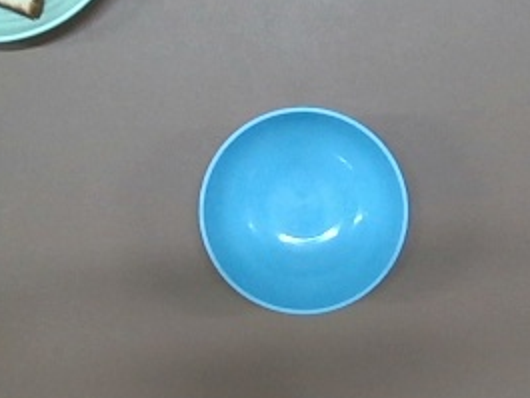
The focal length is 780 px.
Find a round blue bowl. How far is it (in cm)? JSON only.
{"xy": [303, 201], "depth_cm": 53.5}
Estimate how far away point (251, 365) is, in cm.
57.2
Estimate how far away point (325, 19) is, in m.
0.526
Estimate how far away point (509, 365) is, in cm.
57.3
